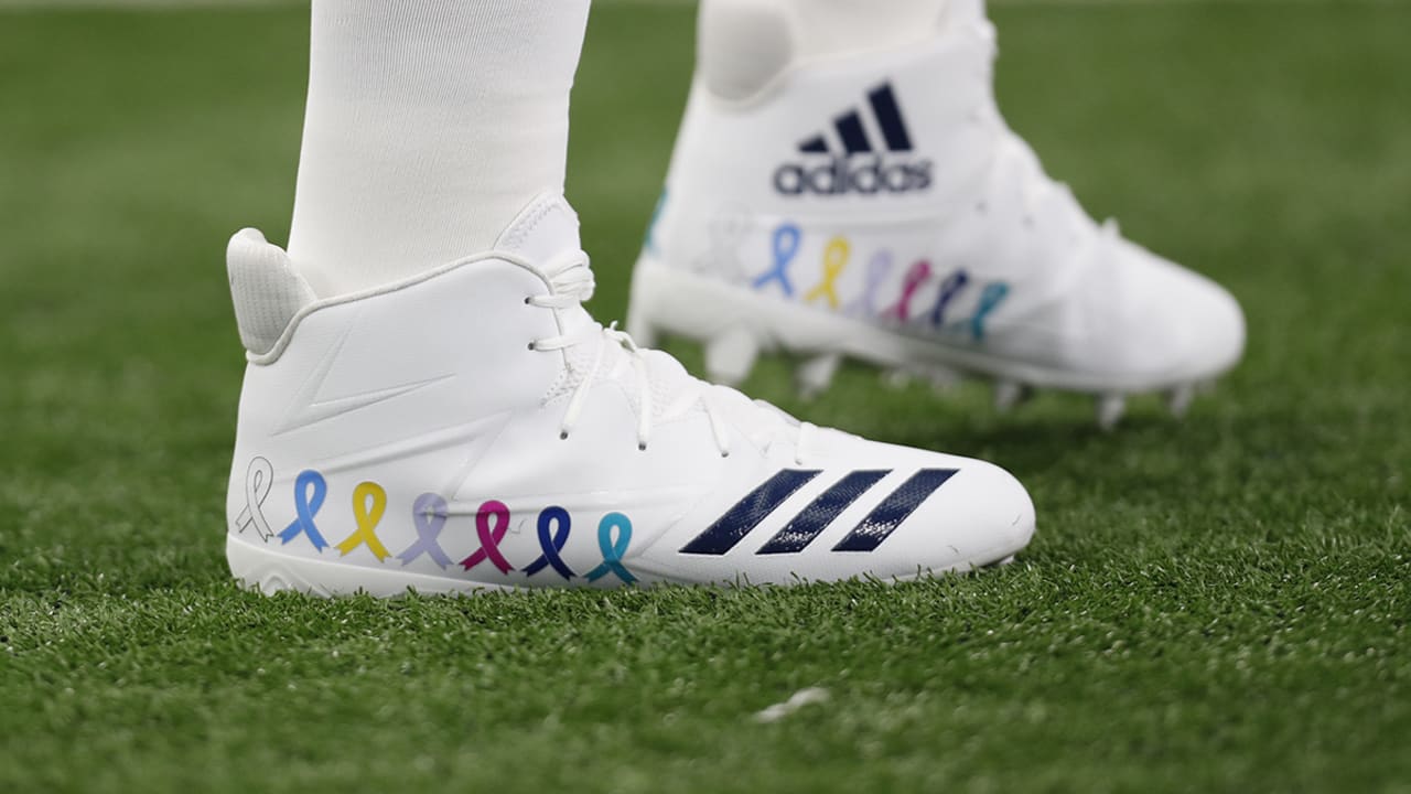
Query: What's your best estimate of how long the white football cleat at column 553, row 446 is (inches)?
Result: 12.2 in.
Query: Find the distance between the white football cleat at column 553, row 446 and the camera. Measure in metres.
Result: 0.892 m.
